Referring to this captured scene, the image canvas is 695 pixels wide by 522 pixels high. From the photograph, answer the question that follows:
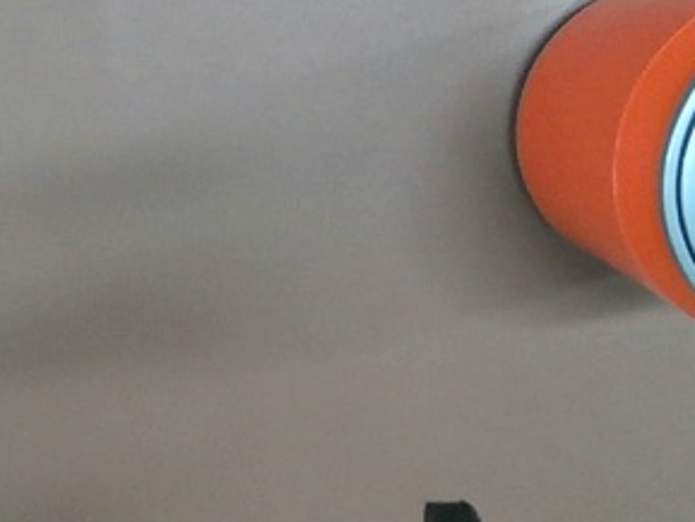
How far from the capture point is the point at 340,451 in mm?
686

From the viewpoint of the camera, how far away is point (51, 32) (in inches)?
23.04

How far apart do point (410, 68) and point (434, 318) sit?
17.4 cm

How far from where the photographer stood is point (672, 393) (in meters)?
0.699

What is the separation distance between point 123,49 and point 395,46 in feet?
0.588

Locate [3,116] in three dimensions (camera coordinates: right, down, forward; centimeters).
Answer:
(-23.1, -9.6, 59.6)

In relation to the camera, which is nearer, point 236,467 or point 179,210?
point 179,210

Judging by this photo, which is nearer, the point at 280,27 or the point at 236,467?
the point at 280,27

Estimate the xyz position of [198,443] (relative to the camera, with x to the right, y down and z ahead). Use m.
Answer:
(-0.108, 0.131, 0.673)

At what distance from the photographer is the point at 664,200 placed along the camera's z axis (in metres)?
0.445

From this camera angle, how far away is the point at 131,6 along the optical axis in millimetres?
587

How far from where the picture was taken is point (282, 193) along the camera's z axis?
63.2 centimetres

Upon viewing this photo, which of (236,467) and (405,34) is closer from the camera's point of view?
(405,34)

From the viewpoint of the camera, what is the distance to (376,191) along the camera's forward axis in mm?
638

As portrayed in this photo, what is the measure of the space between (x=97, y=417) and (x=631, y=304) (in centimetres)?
38.1

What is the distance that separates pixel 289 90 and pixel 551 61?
0.165 meters

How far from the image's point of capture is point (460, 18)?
613mm

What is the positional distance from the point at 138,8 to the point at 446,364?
32.4 centimetres

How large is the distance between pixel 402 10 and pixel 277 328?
232 millimetres

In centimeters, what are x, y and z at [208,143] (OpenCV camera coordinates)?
(-9.4, -7.9, 61.7)

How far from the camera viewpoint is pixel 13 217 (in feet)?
2.019
